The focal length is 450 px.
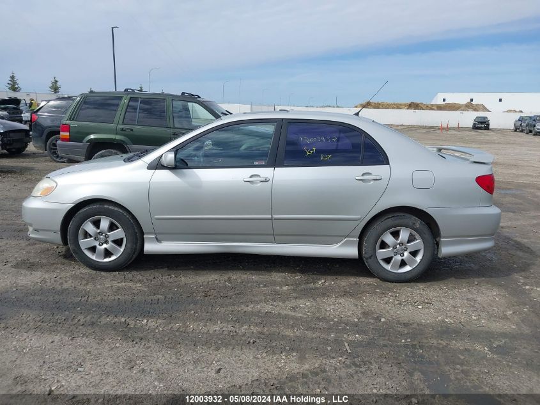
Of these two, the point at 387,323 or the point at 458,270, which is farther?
the point at 458,270

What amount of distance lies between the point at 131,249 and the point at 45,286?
87cm

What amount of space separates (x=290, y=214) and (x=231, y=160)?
0.82 m

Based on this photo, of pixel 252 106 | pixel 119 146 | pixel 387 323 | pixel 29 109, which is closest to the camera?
pixel 387 323

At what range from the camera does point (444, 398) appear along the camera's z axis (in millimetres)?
2832

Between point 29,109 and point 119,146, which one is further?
point 29,109

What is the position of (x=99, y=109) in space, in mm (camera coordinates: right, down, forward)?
(-3347, -1818, 8797)

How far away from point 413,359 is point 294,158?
2.20 m

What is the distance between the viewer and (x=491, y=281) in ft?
15.7

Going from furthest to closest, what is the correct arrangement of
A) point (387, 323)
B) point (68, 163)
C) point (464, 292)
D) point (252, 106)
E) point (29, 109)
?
point (252, 106), point (29, 109), point (68, 163), point (464, 292), point (387, 323)

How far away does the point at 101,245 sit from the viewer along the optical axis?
4684 millimetres

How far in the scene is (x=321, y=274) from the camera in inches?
190

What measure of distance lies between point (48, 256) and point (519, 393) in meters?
4.79

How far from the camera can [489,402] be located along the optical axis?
2799 millimetres

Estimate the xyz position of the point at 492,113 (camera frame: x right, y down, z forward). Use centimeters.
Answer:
(2625, -1049, 5294)

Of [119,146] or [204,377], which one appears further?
[119,146]

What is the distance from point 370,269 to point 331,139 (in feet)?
4.58

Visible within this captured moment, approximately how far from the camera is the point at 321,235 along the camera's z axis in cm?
460

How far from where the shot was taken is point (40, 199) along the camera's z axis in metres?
4.74

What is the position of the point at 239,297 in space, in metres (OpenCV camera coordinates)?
(-0.29, 0.90, 4.22)

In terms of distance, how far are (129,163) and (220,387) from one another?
8.83 feet

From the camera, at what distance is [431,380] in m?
3.02

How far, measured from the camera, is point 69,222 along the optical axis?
187 inches
